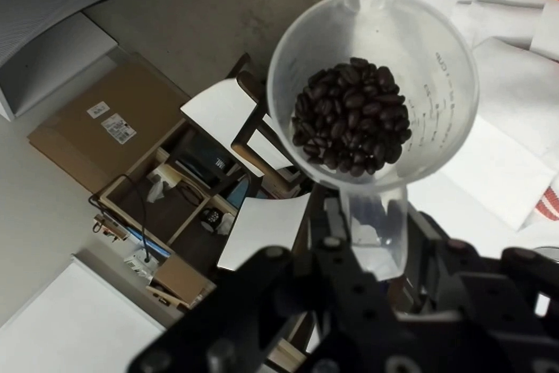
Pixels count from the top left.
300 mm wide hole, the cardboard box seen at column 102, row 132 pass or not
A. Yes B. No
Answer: B
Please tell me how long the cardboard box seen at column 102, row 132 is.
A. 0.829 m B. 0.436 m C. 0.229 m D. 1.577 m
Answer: A
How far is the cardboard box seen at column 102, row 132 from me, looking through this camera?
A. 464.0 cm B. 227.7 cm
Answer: B
